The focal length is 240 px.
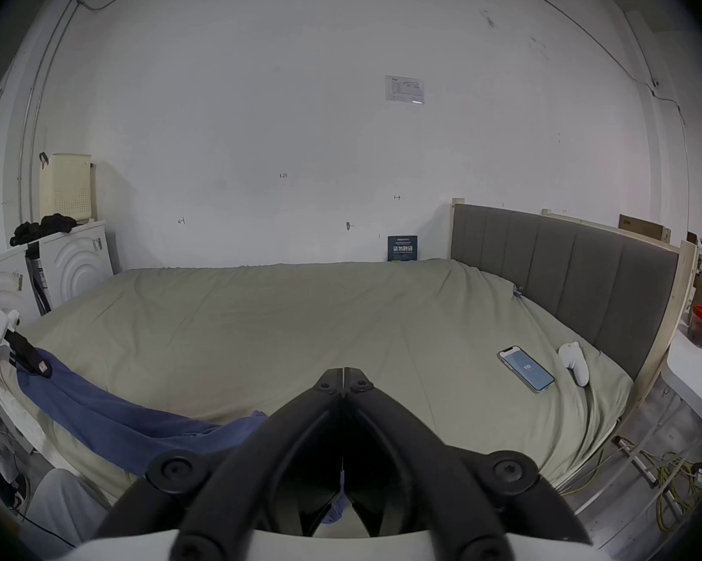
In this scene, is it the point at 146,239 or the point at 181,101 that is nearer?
the point at 181,101

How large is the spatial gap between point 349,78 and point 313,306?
120.0cm

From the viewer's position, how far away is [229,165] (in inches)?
43.09

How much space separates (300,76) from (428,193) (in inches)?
38.24

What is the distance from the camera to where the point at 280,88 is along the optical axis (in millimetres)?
981

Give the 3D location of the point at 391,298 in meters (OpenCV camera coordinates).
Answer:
(0.132, 0.060, 0.777)

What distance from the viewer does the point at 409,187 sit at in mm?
1236

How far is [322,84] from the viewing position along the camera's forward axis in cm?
99.8

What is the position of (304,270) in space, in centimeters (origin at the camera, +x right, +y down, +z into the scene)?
(-21.3, -4.5, 110.0)

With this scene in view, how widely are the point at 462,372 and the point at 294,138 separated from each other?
124.2cm

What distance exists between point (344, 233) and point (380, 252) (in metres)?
0.23

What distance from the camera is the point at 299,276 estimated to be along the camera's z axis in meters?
1.03

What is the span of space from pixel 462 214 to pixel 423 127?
534 millimetres

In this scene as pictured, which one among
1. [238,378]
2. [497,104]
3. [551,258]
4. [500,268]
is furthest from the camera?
[497,104]

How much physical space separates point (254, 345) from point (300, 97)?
1214 mm

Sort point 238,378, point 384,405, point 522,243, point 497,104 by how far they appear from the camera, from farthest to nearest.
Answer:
1. point 497,104
2. point 522,243
3. point 238,378
4. point 384,405

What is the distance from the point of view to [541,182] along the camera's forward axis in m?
1.28

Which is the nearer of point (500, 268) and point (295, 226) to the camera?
point (500, 268)

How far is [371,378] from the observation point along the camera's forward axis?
449mm

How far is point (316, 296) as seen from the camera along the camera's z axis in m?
0.81

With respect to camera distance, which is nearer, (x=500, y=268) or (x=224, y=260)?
(x=500, y=268)

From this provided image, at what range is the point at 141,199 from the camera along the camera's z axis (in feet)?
3.51

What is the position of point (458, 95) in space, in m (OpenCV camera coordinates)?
(0.649, -1.084, 1.063)
